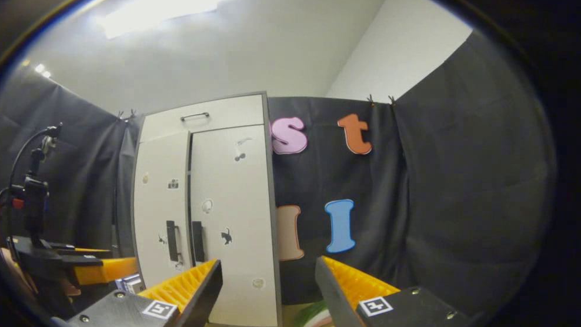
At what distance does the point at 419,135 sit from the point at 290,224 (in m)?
0.930

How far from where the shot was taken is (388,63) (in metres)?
1.198

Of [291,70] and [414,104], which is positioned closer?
[414,104]

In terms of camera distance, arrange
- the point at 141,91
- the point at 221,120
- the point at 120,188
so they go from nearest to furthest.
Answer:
1. the point at 221,120
2. the point at 120,188
3. the point at 141,91

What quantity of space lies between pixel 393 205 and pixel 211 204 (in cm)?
92.4

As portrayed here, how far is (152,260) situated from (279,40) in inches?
87.67

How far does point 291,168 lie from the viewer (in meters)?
0.935

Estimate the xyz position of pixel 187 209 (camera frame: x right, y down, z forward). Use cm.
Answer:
(-31.4, 15.4, 49.7)

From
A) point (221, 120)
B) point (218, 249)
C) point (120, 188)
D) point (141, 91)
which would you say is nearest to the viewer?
point (218, 249)

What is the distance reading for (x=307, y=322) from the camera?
456 mm

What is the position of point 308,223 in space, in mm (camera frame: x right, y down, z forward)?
(92, 323, 864)

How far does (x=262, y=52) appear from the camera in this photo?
1737mm

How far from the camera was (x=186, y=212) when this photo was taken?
49.2 centimetres

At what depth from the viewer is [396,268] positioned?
0.821 metres

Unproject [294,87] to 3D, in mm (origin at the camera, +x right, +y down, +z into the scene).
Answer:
(89, -1195, 2440)

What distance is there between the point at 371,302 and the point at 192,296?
0.329 ft

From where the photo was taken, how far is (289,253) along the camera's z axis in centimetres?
80.7

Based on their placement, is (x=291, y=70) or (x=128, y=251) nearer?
(x=128, y=251)

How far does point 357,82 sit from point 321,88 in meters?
0.855

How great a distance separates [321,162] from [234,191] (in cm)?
54.6

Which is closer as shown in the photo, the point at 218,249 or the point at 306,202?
the point at 218,249

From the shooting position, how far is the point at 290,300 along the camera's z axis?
0.732 m

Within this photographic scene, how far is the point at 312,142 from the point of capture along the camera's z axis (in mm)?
989
